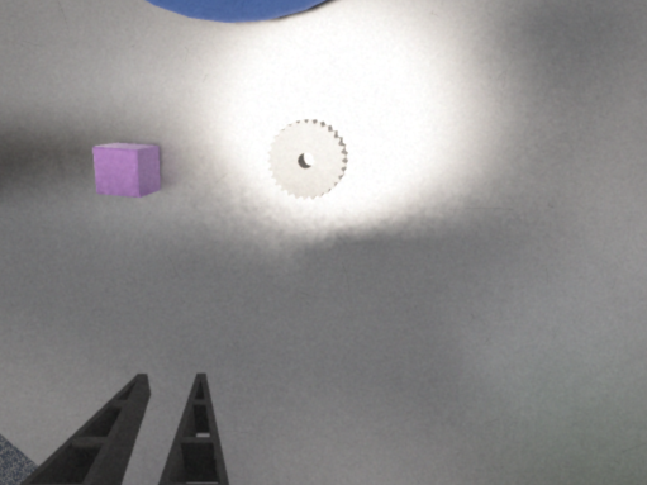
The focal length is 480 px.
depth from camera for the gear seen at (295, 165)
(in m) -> 0.294
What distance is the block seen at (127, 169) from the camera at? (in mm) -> 299
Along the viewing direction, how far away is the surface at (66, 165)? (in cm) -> 33.9
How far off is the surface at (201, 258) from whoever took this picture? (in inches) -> 13.5
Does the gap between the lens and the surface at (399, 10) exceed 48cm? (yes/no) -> No.
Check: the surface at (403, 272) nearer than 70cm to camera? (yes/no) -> Yes.
